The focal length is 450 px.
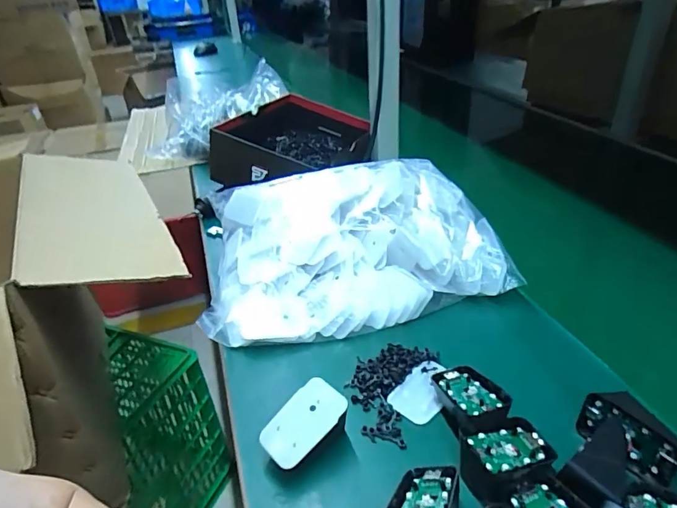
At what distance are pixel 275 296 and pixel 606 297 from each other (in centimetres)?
50.5

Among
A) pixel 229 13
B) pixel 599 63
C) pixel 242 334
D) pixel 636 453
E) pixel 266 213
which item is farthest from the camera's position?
pixel 229 13

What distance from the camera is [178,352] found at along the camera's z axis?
94.9cm

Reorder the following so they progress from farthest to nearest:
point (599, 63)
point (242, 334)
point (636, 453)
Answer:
point (599, 63), point (242, 334), point (636, 453)

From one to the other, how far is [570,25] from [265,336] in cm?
102.1

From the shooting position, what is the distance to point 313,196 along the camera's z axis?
1.909 ft

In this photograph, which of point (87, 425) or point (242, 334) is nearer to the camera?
point (242, 334)

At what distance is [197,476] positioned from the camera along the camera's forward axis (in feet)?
3.51

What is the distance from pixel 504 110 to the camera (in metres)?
1.21

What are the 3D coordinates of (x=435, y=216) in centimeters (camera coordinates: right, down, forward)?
(11.2, -4.3, 52.3)

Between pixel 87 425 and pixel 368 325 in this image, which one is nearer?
pixel 368 325

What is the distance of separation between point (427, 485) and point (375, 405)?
9.1 centimetres

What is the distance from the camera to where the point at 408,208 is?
539mm

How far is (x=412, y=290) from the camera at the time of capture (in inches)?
19.97

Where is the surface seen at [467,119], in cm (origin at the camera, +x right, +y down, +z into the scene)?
(38.4, -40.2, 134.9)

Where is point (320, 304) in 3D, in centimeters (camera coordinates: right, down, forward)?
(-2.0, 5.5, 49.1)

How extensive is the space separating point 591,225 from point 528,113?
0.52m

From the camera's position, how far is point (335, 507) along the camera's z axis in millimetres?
344

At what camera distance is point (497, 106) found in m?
1.23

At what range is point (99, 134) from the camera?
2324mm

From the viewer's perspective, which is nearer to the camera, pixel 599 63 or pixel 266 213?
pixel 266 213

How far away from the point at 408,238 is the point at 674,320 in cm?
40.0

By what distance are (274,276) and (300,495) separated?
0.735 ft
